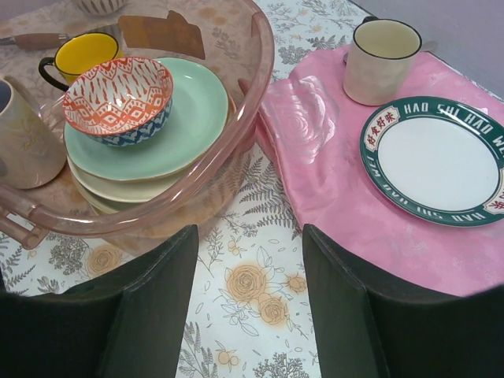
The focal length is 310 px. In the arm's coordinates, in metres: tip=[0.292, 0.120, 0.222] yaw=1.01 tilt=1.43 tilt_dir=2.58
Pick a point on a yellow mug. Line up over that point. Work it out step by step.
Yellow mug: at (91, 49)
Where the gripper would land: (258, 314)
Error right in the image ≈ -0.233 m
Error up in the image ≈ 0.340 m
Image right, in the arm's axes = (cos(yaw), sin(yaw)) = (cos(1.01), sin(1.01)) = (0.532, 0.847)
Image up, in the arm's axes = (-sin(yaw), cos(yaw)) = (-0.847, 0.532)
Move = error right × image right + error up × image up = -0.233 × (0.532, 0.847) + 0.340 × (-0.847, 0.532) = (-0.412, -0.016) m
Target = tip + move = (0.292, 0.120) + (-0.412, -0.016) = (-0.120, 0.104) m
Length of the move = √((-0.412)² + (-0.016)²) = 0.412 m
Lined up before moving (within 0.02 m)? 0.412 ≥ 0.02, so no
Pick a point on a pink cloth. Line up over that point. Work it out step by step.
Pink cloth: at (309, 134)
Where the gripper would land: (258, 314)
Error right in the image ≈ 0.073 m
Error up in the image ≈ 0.232 m
Image right, in the arm's axes = (cos(yaw), sin(yaw)) = (cos(1.01), sin(1.01)) = (0.532, 0.847)
Image up, in the arm's axes = (-sin(yaw), cos(yaw)) = (-0.847, 0.532)
Move = error right × image right + error up × image up = 0.073 × (0.532, 0.847) + 0.232 × (-0.847, 0.532) = (-0.158, 0.185) m
Target = tip + move = (0.292, 0.120) + (-0.158, 0.185) = (0.134, 0.305) m
Length of the move = √((-0.158)² + 0.185²) = 0.243 m
Lined up before moving (within 0.02 m)? 0.243 ≥ 0.02, so no
